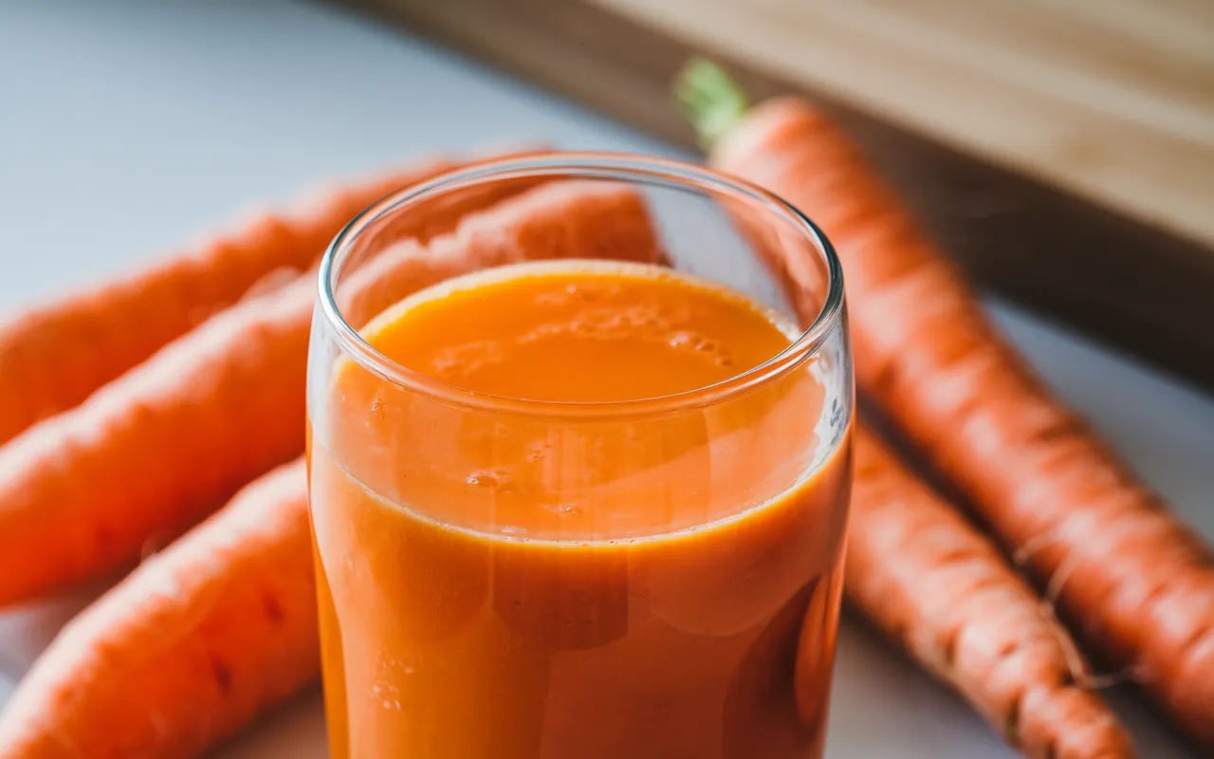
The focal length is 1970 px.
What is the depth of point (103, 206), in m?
0.47
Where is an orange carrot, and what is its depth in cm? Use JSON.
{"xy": [966, 614], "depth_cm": 34.3}
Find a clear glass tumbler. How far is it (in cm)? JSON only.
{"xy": [580, 493], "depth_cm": 24.0}
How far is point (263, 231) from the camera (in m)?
0.43
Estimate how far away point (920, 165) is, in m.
0.46
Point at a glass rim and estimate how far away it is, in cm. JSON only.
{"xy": [579, 170], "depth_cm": 28.4}
